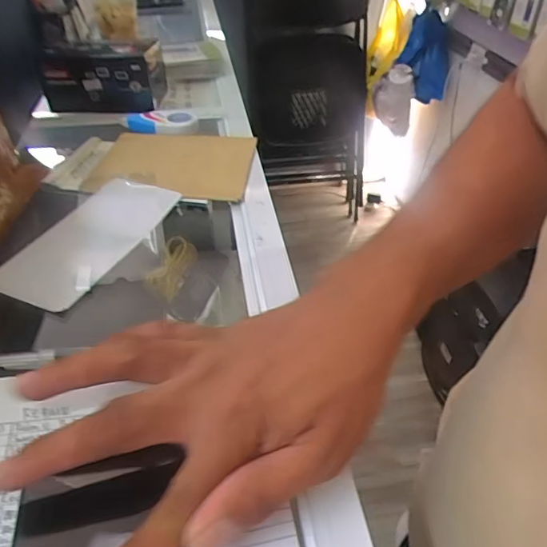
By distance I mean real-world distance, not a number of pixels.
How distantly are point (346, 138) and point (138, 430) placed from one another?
1998 millimetres

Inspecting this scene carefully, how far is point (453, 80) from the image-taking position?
5.468 ft

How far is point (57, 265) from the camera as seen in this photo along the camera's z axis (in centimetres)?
35.8

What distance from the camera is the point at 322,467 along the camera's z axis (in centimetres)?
20.1

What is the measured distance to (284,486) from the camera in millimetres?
198

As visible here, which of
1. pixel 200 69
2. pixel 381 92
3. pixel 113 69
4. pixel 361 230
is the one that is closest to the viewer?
pixel 113 69

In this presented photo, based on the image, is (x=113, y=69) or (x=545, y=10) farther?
(x=545, y=10)

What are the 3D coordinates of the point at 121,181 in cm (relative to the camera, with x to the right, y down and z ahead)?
(-14.6, -8.8, 45.4)

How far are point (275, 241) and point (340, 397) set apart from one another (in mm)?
193

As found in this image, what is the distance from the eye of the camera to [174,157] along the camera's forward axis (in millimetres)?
494

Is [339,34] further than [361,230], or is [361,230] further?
[361,230]

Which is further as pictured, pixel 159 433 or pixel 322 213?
pixel 322 213

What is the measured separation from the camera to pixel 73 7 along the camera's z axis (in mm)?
682

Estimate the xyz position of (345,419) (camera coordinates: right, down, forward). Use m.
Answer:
(0.032, 0.064, 0.207)

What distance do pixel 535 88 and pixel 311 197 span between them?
2.017 metres

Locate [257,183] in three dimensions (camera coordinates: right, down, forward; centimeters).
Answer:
(-1.5, -8.8, 45.9)

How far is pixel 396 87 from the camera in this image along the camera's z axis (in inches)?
66.68

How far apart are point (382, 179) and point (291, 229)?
2.119ft

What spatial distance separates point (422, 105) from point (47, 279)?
1.728 metres

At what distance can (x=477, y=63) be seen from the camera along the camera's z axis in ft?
5.271

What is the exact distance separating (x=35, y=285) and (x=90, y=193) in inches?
5.07

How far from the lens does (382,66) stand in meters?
1.877

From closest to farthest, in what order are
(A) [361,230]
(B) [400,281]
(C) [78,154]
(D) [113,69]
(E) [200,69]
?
(B) [400,281] → (C) [78,154] → (D) [113,69] → (E) [200,69] → (A) [361,230]
